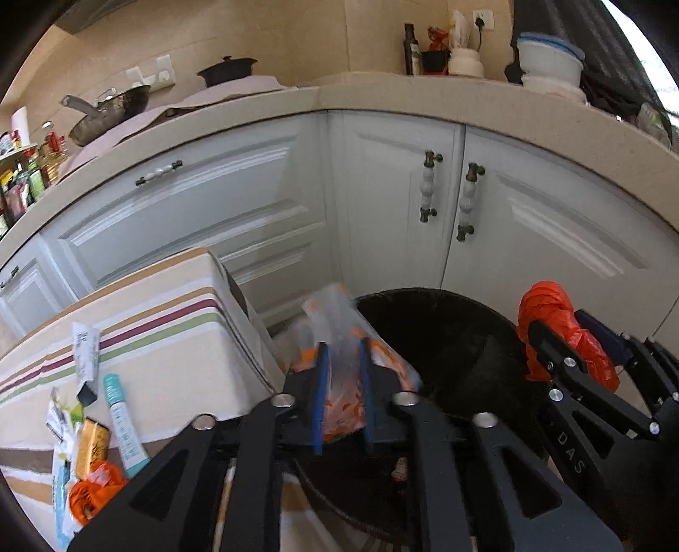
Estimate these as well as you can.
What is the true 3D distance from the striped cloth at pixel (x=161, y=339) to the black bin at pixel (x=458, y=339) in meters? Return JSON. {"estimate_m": 0.326}
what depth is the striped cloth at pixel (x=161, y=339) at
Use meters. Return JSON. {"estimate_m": 0.181}
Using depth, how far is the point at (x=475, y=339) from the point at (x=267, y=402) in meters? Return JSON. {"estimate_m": 0.283}
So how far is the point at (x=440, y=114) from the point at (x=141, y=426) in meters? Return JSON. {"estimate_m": 0.442}
